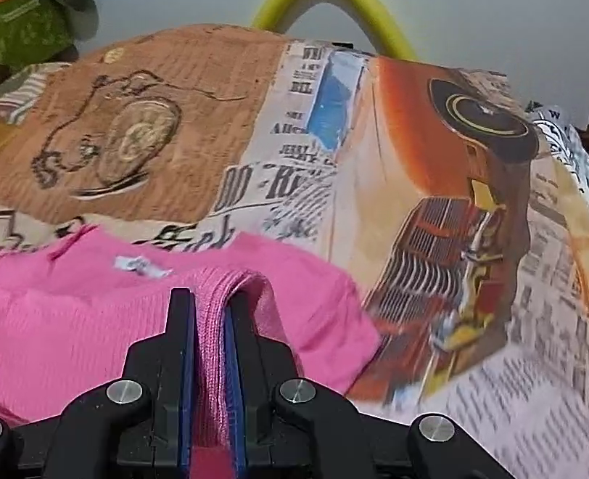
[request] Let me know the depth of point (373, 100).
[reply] 0.53 metres.
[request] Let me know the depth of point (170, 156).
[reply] 0.49 metres.
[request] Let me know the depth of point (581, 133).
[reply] 0.67 metres.
